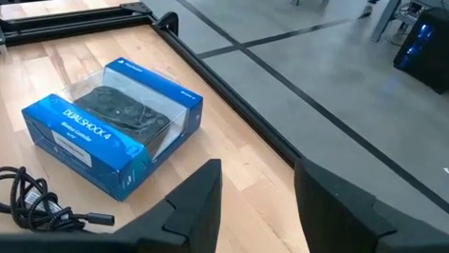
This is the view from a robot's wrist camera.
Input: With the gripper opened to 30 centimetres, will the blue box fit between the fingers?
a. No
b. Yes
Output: b. Yes
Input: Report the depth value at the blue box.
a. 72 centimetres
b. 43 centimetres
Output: b. 43 centimetres
